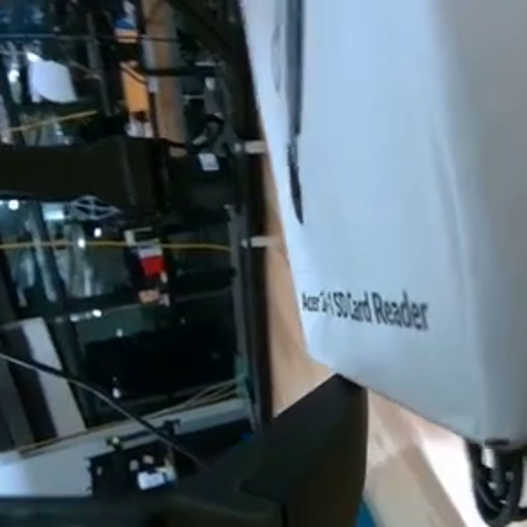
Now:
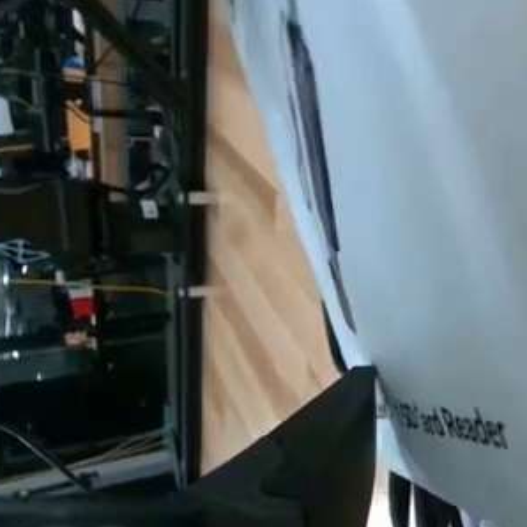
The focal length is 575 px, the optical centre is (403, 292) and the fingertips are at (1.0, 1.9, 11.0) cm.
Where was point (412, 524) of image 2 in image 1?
[487, 458]
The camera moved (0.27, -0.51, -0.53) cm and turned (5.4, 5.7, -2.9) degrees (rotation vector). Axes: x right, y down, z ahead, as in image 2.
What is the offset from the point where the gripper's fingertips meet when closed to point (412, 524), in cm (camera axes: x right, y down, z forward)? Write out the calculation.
In image 1: (487, 458)
Lens distortion: small
Corrected for the turn = (487, 458) rotated by (-5.4, -5.7, 2.9) degrees = (421, 519)
Shift in x = 421 - 412 = 9 px, too small to triangulate
Estimated depth: about 23.1 cm
Right of the camera = (x - centre x) * depth / focal length = (412 - 403) * 23.1 / 575 = 0.4 cm
Down from the camera = (y - centre y) * depth / focal length = (524 - 292) * 23.1 / 575 = 9.3 cm
From the fingertips = (right, down, depth) - fingertips = (0.4, 9.3, 23.1) - (1.0, 1.9, 11.0) = (-0.6, 7.4, 12.1) cm
Would closing now pinch that exact spot? no
